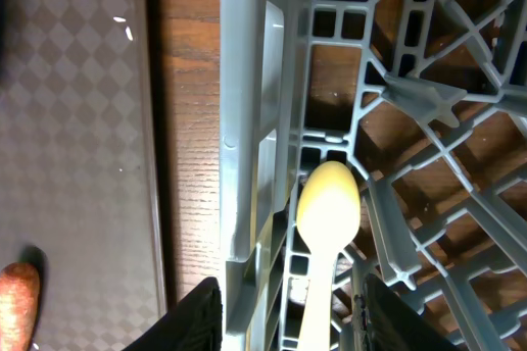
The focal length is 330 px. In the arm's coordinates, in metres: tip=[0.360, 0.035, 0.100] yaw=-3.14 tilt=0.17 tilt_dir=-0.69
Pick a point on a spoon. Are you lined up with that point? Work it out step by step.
Spoon: at (329, 202)
Going straight down, the gripper lands at: (305, 200)
Error right in the image ≈ 0.013 m
Error up in the image ≈ 0.000 m
Image right, in the arm's axes = (cos(yaw), sin(yaw)) = (cos(-3.14), sin(-3.14)) = (-1.000, -0.002)
Image up, in the arm's axes = (-sin(yaw), cos(yaw)) = (0.002, -1.000)
Move = error right * image right + error up * image up = 0.013 * (-1.000, -0.002) + 0.000 * (0.002, -1.000) = (-0.013, 0.000) m
New position = tip + move = (0.360, 0.035) + (-0.013, 0.000) = (0.347, 0.035) m
Distance to move = sqrt((-0.013)^2 + 0.000^2) = 0.013 m
Lined up (within 0.02 m)? 0.013 < 0.02, so yes
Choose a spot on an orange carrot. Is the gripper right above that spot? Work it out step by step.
Orange carrot: at (15, 292)
Going straight down, the gripper lands at: (305, 200)
Error right in the image ≈ -0.206 m
Error up in the image ≈ -0.088 m
Image right, in the arm's axes = (cos(yaw), sin(yaw)) = (cos(-3.14), sin(-3.14)) = (-1.000, -0.002)
Image up, in the arm's axes = (-sin(yaw), cos(yaw)) = (0.002, -1.000)
Move = error right * image right + error up * image up = -0.206 * (-1.000, -0.002) + (-0.088) * (0.002, -1.000) = (0.206, 0.088) m
New position = tip + move = (0.360, 0.035) + (0.206, 0.088) = (0.566, 0.123) m
Distance to move = sqrt(0.206^2 + 0.088^2) = 0.224 m
Lined up (within 0.02 m)? 0.224 >= 0.02, so no
